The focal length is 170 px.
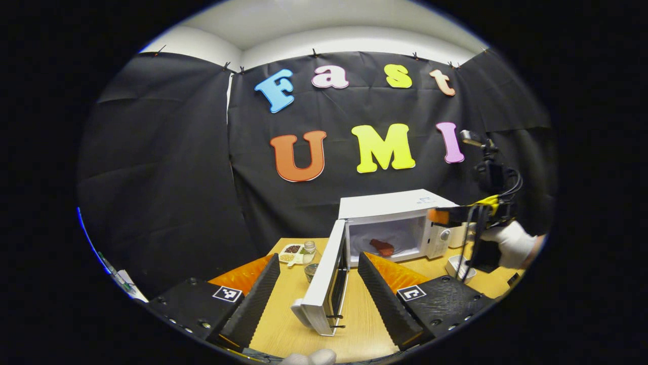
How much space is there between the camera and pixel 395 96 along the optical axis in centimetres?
73.5

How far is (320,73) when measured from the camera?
0.76m

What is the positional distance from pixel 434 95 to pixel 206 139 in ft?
4.45

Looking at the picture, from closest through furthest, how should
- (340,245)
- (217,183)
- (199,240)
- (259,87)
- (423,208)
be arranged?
(340,245) → (423,208) → (199,240) → (217,183) → (259,87)

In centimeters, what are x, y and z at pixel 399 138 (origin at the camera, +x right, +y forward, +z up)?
(41.6, 77.3, 29.2)

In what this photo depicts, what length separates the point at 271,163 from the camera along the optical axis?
820 mm

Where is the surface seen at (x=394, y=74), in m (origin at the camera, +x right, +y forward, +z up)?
(0.445, 0.710, 0.787)

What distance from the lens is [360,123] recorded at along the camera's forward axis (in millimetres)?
788

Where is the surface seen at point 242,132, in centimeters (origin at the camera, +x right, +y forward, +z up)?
(-46.0, 79.5, 34.3)

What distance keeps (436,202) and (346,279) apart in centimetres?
40.0

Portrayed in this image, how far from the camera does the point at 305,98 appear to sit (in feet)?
2.58

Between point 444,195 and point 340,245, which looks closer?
point 340,245

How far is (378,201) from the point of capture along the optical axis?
0.56m

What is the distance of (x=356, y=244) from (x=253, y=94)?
1089mm

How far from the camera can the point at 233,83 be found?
77.4 cm

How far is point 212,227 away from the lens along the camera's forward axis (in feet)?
2.10

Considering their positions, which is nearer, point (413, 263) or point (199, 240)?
point (413, 263)

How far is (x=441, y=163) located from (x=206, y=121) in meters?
1.33

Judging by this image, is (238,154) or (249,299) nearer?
(249,299)

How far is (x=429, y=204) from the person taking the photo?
1.406 ft

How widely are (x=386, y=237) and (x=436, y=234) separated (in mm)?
225

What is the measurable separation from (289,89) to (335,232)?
894mm

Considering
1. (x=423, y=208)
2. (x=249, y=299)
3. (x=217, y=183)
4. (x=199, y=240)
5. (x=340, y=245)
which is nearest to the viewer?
(x=249, y=299)
